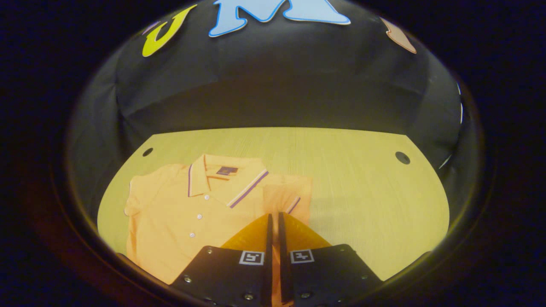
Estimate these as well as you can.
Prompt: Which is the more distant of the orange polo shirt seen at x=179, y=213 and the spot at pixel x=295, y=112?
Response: The spot at pixel x=295, y=112.

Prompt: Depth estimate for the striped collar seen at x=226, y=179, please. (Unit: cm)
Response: I'd say 24.0 cm.

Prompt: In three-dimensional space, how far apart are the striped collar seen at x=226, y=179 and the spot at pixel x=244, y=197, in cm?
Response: It's about 5.8 cm.

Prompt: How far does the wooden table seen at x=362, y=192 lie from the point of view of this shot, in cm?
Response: Close to 19.7 cm.

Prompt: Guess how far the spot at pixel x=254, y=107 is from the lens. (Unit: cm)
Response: Around 34.3 cm.

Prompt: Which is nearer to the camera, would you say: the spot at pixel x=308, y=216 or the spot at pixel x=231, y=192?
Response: The spot at pixel x=308, y=216 is nearer the lens.

